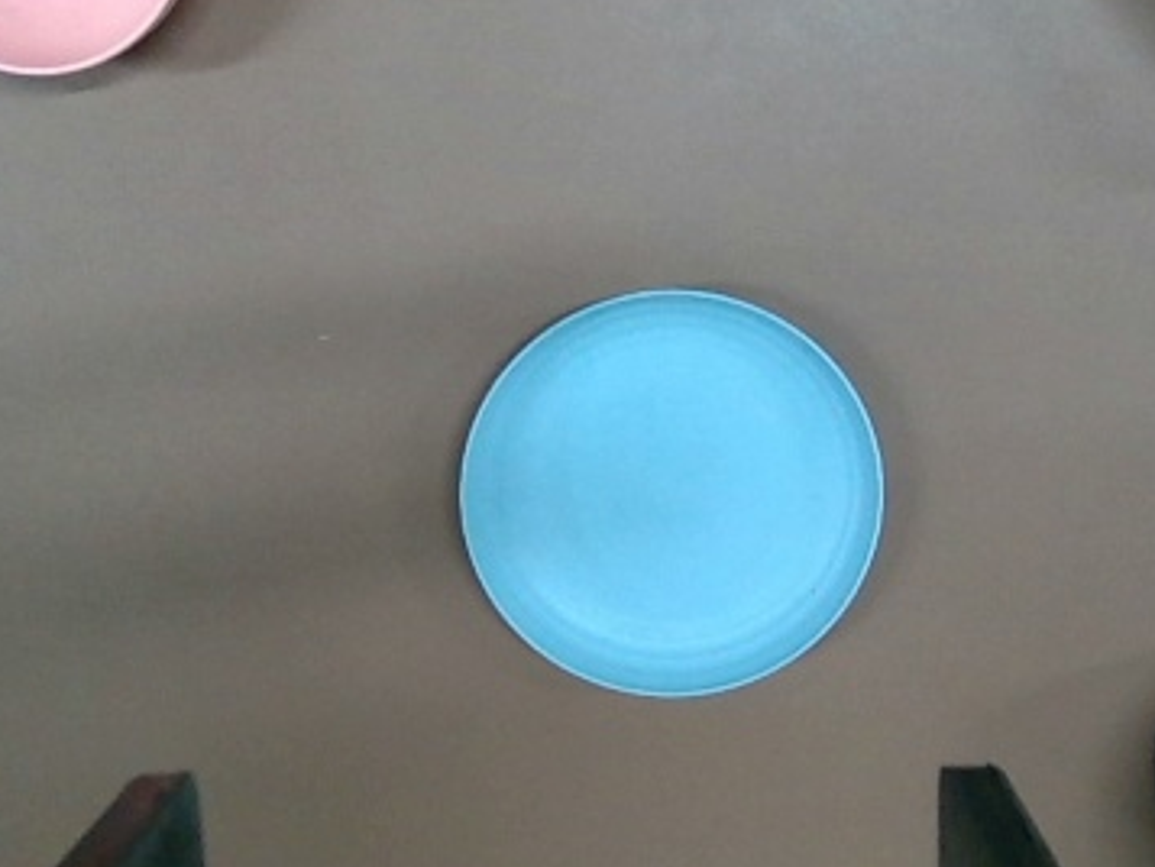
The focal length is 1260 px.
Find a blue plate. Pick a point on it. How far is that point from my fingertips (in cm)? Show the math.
Where the fingertips would meet: at (576, 787), depth ~ 16.4 cm
Blue plate: at (668, 457), depth ~ 61.4 cm
Forward = object depth - fingertip depth = 61.4 - 16.4 = 45.0 cm
Right of the fingertips ~ 1.5 cm
Down from the fingertips ~ 0.2 cm
Straight-line distance = sqrt(forward**2 + right**2 + down**2) = sqrt(45.0**2 + 1.5**2 + 0.2**2) = 45.0 cm
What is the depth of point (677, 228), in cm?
59.5
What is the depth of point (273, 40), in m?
0.58
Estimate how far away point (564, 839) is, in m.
0.65
